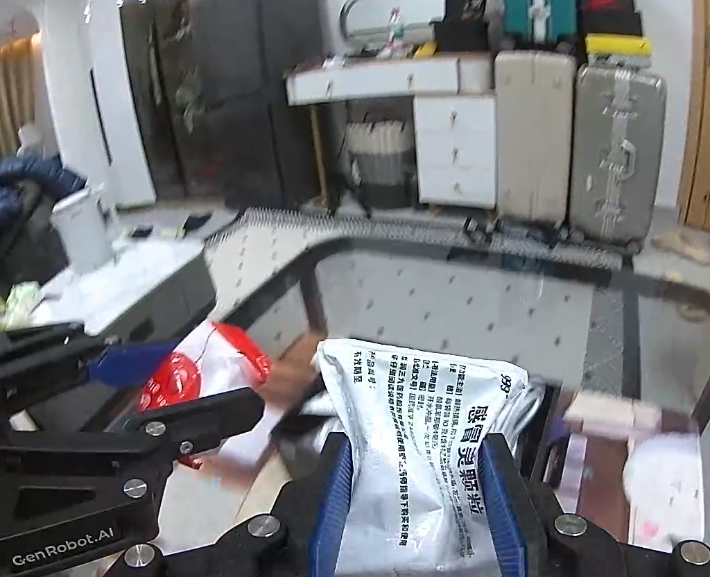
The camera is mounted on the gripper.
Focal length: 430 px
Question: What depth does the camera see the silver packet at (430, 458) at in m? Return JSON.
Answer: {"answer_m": 0.1}

